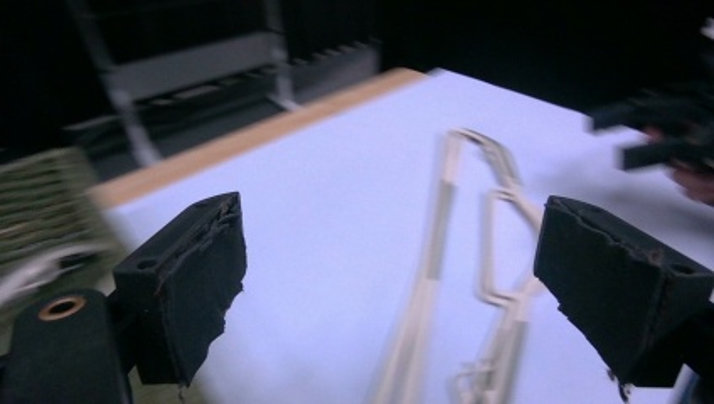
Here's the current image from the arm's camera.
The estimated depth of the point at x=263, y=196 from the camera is 43.7 cm.
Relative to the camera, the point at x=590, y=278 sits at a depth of 7.9 cm.
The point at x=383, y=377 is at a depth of 26.8 cm.
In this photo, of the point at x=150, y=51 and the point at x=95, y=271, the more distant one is the point at x=150, y=51.
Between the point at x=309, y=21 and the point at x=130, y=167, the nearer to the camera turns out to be the point at x=130, y=167.
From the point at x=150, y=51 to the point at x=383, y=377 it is 199.7 cm.
